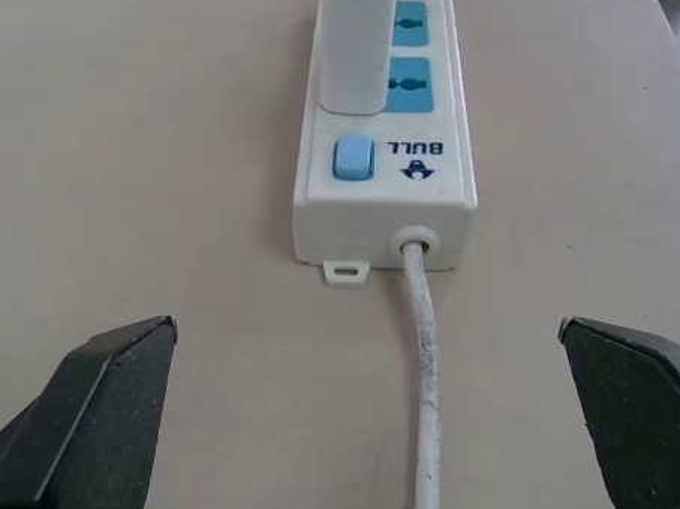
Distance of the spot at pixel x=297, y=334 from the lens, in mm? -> 190
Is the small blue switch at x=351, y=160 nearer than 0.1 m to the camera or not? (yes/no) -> No
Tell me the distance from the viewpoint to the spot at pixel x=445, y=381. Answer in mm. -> 181
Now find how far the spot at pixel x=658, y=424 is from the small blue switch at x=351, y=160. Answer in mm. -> 128
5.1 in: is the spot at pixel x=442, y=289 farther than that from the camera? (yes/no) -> Yes
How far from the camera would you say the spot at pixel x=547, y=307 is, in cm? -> 20.3
